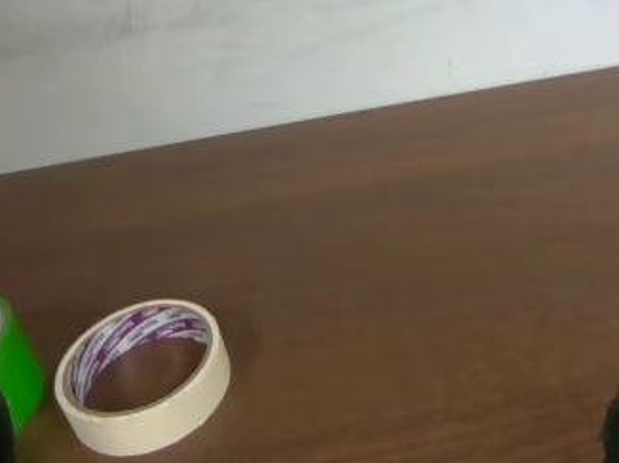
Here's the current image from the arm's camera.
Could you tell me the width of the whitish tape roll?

84mm

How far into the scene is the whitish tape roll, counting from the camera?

297mm

